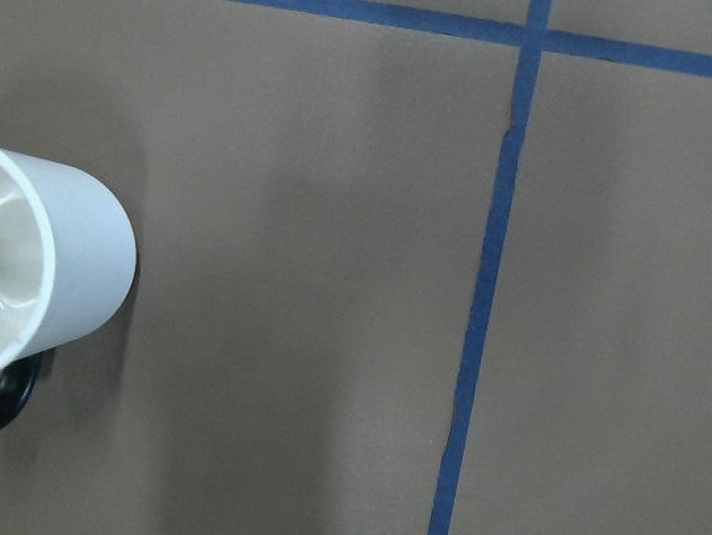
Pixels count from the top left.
> In this picture, how far from the camera is pixel 378,58? Give it in centimeters.
29.5 centimetres, roughly.
> Give me the depth of pixel 515,254. Give it in centimeters.
I'd say 29.9 centimetres.
> Taking depth into account, what's the distance between pixel 107,437 and pixel 677,72? Give it in centimeters.
I'd say 33.6 centimetres.
